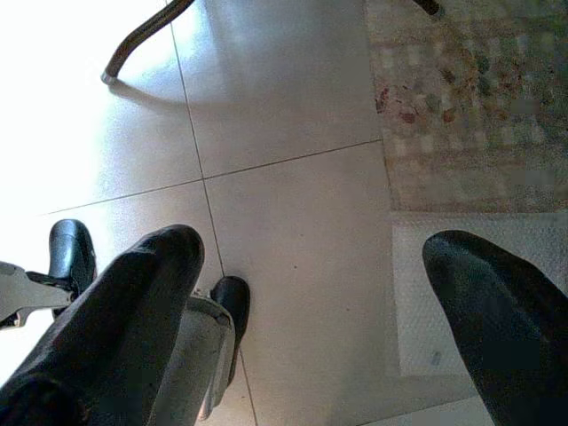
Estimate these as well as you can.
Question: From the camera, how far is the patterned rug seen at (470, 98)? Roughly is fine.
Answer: Approximately 0.66 metres

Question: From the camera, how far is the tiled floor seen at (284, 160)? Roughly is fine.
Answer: Approximately 0.64 metres

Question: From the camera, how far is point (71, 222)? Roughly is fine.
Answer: Approximately 0.62 metres

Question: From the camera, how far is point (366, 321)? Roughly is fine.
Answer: Approximately 0.65 metres

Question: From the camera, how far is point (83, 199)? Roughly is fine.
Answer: Approximately 0.63 metres

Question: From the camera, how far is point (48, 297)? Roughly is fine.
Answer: Approximately 0.51 metres

